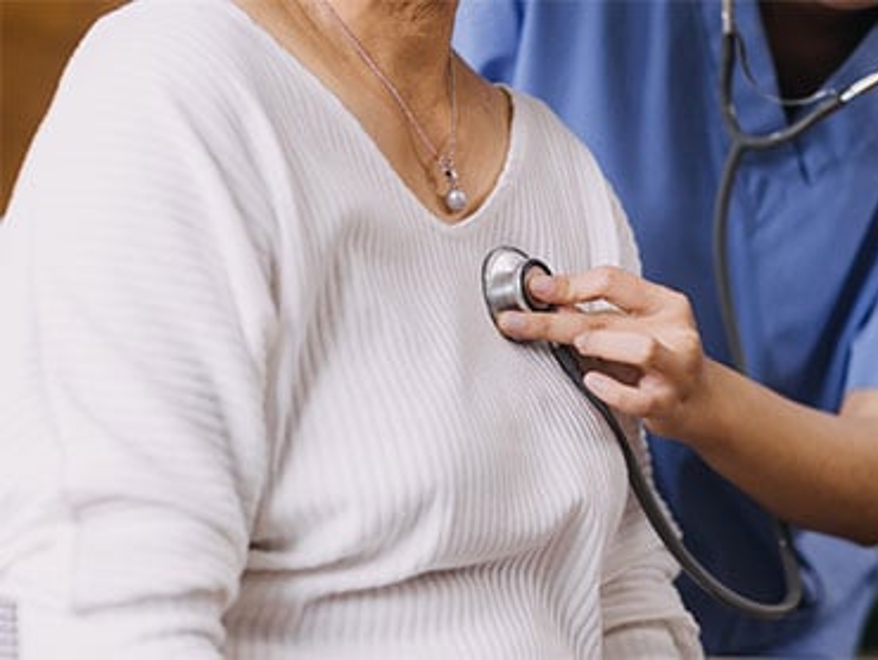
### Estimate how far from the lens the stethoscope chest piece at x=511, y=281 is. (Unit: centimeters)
166.8 centimeters

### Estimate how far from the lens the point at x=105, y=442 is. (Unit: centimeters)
143.2 centimeters

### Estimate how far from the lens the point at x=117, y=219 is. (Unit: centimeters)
146.1 centimeters

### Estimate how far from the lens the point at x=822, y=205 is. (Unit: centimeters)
220.3 centimeters

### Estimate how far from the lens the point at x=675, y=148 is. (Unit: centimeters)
216.1 centimeters

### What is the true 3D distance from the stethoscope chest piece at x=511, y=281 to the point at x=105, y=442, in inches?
12.9 inches

